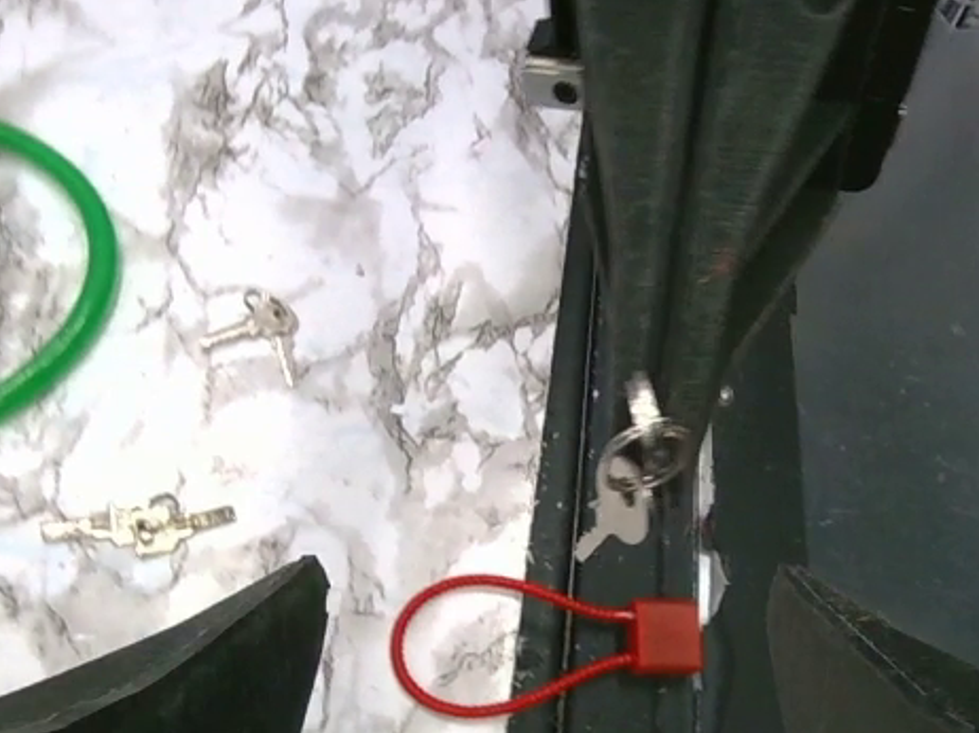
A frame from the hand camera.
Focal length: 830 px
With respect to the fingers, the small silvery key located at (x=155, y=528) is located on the left.
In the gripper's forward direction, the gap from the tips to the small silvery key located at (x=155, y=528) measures 5.1 in.
